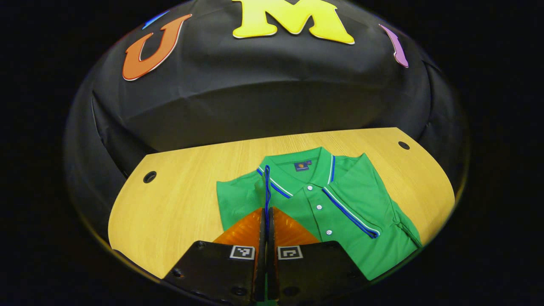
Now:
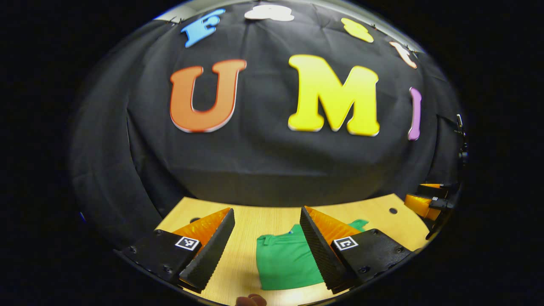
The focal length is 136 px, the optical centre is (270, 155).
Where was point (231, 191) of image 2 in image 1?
[185, 129]
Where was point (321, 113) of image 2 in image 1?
[272, 22]
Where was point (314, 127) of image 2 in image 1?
[266, 33]
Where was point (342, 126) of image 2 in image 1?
[303, 31]
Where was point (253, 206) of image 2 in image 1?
[215, 143]
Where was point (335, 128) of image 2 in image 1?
[294, 32]
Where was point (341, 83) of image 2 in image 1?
[292, 3]
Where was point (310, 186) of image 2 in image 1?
[279, 102]
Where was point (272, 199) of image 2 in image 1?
[234, 128]
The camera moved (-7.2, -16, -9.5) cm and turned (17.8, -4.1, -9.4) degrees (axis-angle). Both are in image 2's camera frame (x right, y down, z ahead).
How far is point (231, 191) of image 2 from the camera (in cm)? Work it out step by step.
Same point in image 1: (185, 129)
Lens distortion: too large to triangulate
Estimated depth ~ 45.3 cm
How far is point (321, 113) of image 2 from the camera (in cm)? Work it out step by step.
Same point in image 1: (272, 22)
Lens distortion: too large to triangulate
Estimated depth ~ 35.8 cm
